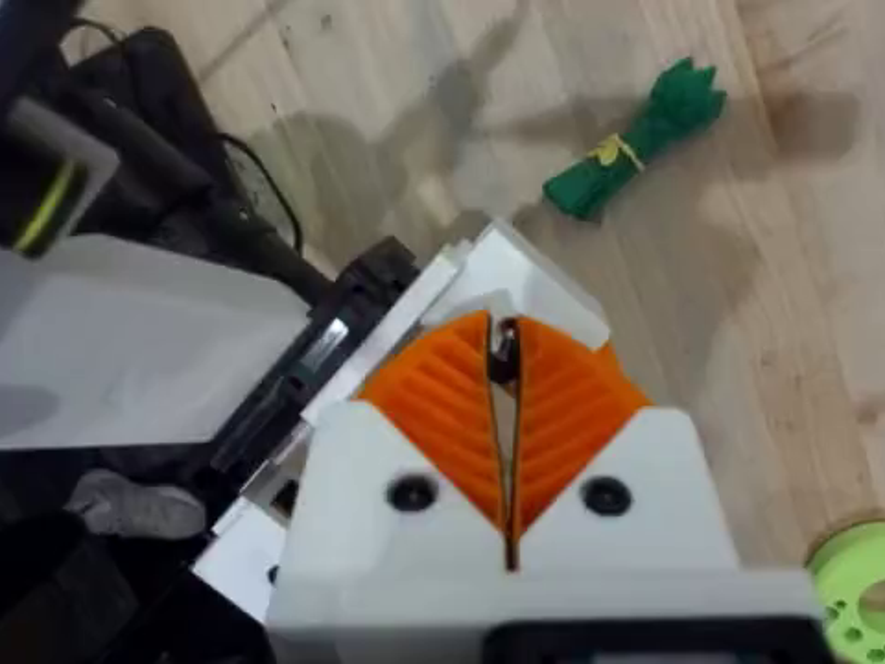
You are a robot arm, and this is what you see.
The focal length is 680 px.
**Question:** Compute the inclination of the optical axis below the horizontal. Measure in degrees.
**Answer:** 68 degrees

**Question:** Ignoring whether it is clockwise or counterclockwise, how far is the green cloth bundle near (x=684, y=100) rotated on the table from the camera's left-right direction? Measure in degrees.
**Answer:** 45 degrees

